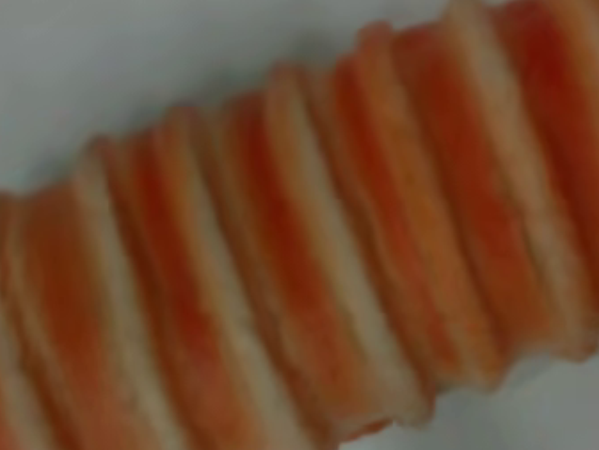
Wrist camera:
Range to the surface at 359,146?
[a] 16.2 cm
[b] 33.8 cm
a
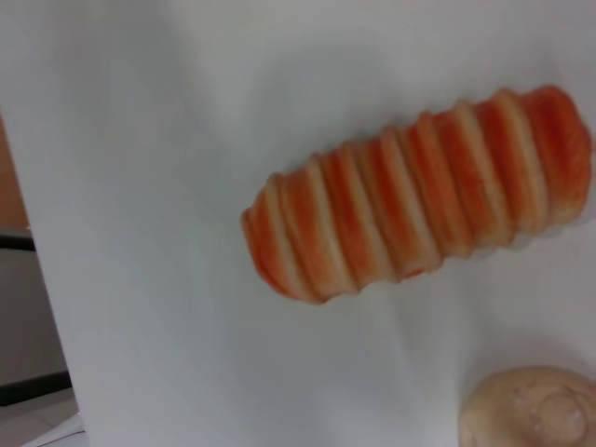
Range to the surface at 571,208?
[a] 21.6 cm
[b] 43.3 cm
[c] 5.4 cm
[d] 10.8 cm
a
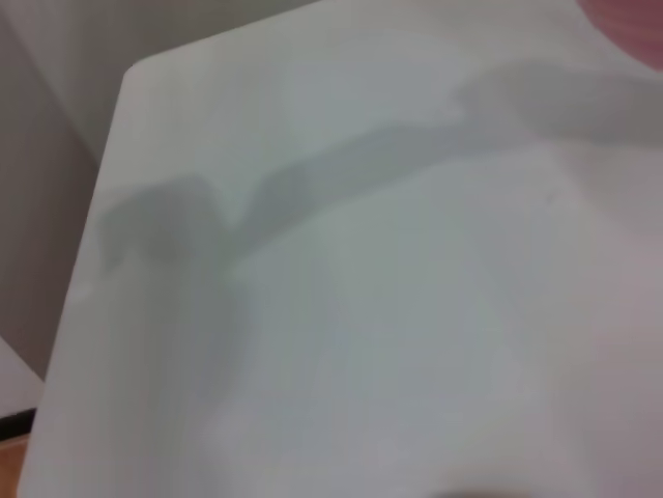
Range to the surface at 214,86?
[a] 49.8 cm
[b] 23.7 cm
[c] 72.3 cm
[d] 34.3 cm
a
